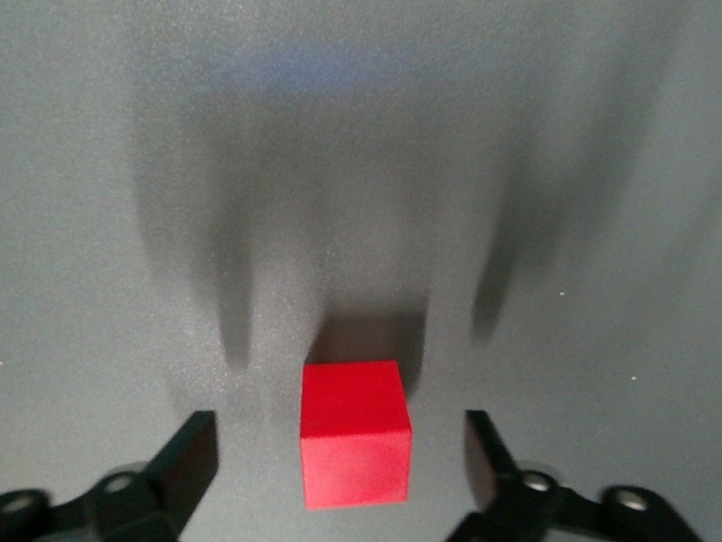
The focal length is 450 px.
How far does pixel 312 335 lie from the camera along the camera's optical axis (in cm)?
15.7

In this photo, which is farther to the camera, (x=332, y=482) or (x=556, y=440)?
(x=556, y=440)

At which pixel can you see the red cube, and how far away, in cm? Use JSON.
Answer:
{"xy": [352, 433], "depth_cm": 13.4}

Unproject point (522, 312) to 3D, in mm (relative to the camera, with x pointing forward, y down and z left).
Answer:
(161, 15, -58)

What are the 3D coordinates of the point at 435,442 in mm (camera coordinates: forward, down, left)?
(183, 70, -30)

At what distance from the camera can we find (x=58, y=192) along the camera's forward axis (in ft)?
0.425

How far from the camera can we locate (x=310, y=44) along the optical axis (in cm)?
12.0

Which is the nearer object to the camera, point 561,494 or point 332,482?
point 561,494

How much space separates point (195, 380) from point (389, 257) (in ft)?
0.271

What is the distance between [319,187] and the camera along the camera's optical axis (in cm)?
13.6

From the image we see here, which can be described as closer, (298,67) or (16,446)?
(298,67)

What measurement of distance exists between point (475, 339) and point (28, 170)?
0.151m

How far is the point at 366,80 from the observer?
0.125 metres

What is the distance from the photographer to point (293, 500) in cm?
19.0

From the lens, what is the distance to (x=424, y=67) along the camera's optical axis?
125 mm

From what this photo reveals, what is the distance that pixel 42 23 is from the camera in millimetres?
112

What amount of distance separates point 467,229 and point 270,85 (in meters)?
0.074

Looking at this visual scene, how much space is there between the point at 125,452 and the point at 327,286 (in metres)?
0.104
